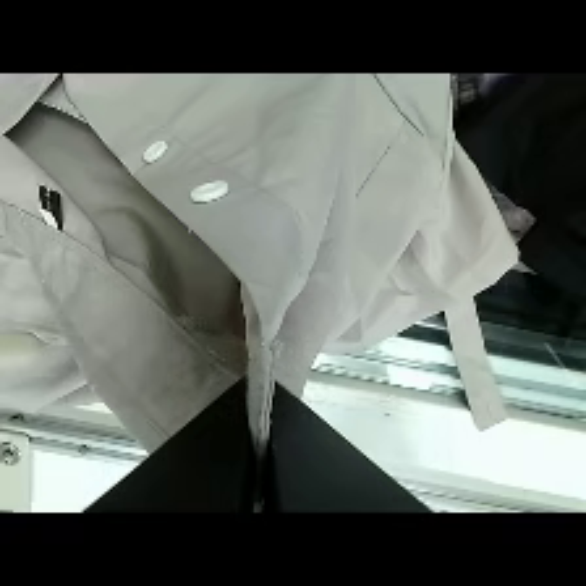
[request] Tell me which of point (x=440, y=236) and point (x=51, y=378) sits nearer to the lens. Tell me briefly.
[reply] Point (x=440, y=236) is nearer the lens.
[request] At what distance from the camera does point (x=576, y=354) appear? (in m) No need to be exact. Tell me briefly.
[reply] About 0.43 metres from the camera.
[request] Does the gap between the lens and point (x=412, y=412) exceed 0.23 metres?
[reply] Yes
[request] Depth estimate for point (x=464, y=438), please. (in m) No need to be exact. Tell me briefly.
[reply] Depth: 0.47 metres.
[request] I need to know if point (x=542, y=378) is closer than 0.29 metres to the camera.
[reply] No
